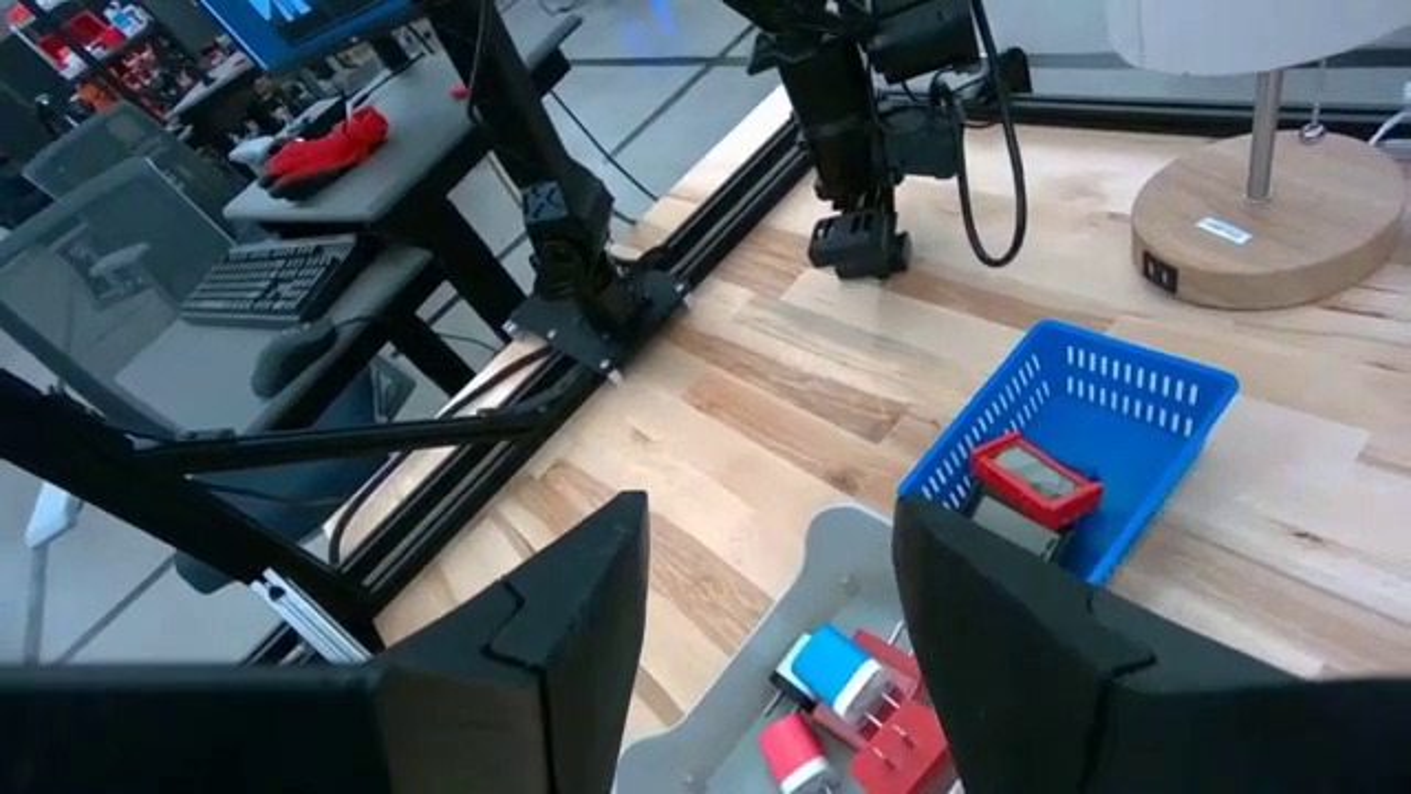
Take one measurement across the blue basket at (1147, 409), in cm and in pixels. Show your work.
Real span ≈ 11.9 cm
Opposite edges: (988, 379), (1162, 504)
Span in the image = √((1162 − 988)² + (504 − 379)²) = 214 px
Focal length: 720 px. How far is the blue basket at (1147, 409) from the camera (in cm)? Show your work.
Distance = focal length × real span / span in the image = 720 × 11.9 / 214 = 40.0 cm
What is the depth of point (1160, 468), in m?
0.407
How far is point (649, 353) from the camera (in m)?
0.705
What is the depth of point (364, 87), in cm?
135.5
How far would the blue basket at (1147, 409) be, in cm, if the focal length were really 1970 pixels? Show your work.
Distance = focal length × real span / span in the image = 1970 × 11.9 / 214 = 109.5 cm
